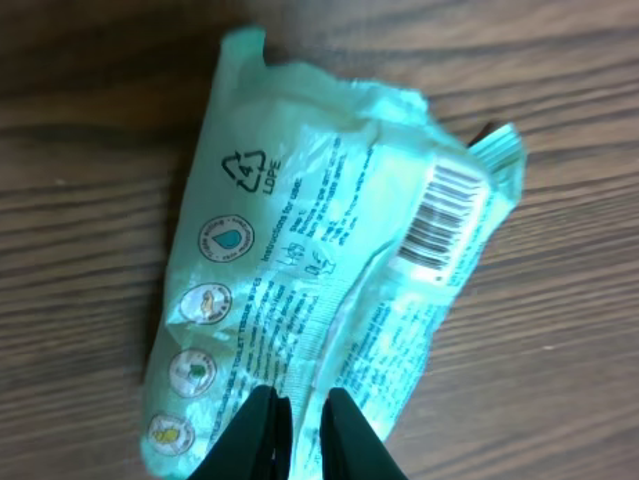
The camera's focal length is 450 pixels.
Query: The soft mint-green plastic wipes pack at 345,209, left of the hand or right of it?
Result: It's right for the soft mint-green plastic wipes pack at 345,209.
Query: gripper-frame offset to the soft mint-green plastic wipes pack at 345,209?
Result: Using the gripper's own axes, the move from the fingertips to the soft mint-green plastic wipes pack at 345,209 is 0.010 m right, 0.036 m up and 0.024 m forward.
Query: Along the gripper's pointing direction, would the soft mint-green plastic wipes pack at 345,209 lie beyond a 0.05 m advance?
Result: Nope.
